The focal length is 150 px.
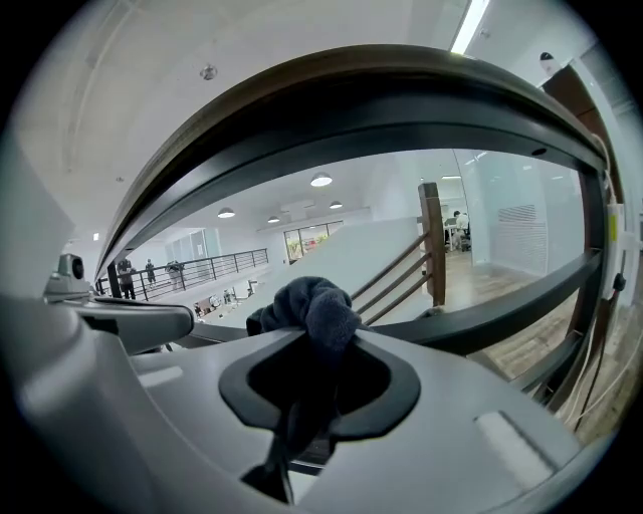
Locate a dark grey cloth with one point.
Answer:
(309, 310)

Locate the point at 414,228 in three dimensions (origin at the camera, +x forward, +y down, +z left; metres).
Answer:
(1.370, -0.266, -0.887)

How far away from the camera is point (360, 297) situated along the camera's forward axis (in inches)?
60.08

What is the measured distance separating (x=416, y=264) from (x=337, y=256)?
0.802m

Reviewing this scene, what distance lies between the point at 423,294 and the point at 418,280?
0.168 m

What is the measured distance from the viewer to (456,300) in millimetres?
1278

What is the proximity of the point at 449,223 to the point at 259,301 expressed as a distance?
5070 mm

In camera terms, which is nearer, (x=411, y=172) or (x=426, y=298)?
(x=426, y=298)

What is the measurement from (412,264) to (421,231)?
0.350 metres

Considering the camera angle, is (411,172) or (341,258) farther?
(411,172)

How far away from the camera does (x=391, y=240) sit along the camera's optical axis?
142.5cm

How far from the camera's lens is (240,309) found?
1917mm

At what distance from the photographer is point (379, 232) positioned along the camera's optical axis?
144.8 centimetres

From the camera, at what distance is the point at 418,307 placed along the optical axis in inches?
54.61

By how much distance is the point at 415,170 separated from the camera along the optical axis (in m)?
2.094

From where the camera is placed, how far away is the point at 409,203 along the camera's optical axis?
7.155ft

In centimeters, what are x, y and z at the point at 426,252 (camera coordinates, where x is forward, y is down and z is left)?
(134.0, -2.7, -100.2)
